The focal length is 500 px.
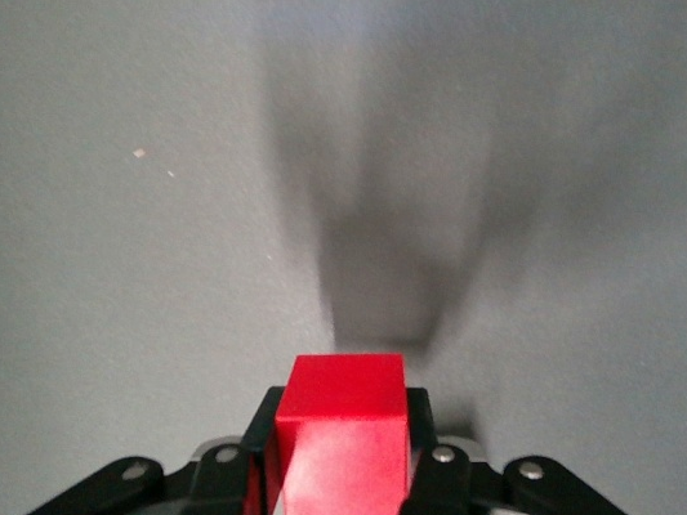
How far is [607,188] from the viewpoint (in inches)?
5.86

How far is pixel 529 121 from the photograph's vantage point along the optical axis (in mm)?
144

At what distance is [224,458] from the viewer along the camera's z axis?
0.119 m

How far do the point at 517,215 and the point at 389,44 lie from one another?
2.60 inches

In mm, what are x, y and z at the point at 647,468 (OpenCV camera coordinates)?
(119, 83, 189)

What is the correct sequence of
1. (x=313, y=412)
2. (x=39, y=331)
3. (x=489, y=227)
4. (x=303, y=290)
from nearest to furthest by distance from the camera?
(x=313, y=412), (x=489, y=227), (x=303, y=290), (x=39, y=331)

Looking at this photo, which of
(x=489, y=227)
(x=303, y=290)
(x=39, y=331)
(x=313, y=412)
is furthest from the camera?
(x=39, y=331)

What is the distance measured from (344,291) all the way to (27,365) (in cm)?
14.4

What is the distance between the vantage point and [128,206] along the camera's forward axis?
0.179 meters

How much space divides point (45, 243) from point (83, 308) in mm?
28

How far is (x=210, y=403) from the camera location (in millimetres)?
210

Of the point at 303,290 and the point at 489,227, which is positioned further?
the point at 303,290

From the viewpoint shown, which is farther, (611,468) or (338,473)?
(611,468)

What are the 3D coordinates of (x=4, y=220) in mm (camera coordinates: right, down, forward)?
(-125, -14, 189)

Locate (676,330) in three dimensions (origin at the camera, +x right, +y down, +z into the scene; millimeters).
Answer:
(114, 25, 164)

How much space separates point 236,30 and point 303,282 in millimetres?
85

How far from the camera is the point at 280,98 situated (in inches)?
6.06

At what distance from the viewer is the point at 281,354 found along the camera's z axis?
19.5cm

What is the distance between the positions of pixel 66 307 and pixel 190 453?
0.082 m

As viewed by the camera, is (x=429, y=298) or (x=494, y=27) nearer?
(x=494, y=27)

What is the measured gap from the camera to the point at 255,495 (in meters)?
0.120

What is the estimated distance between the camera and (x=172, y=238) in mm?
182

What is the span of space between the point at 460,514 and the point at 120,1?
6.40 inches
